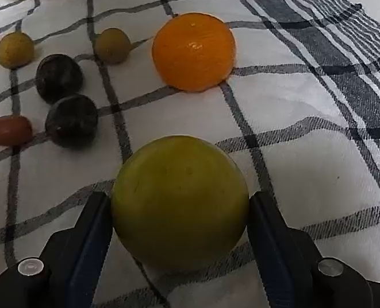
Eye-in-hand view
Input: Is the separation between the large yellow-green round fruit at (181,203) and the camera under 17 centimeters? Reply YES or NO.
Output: YES
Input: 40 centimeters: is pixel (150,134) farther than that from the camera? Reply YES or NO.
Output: NO
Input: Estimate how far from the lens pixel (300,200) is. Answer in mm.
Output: About 144 millimeters from the camera.
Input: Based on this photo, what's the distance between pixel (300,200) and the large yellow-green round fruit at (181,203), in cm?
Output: Somewhere around 6.4 centimeters.
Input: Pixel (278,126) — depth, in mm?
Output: Roughly 170 millimeters from the viewpoint.
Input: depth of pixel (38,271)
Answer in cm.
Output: Approximately 7.7 centimeters.
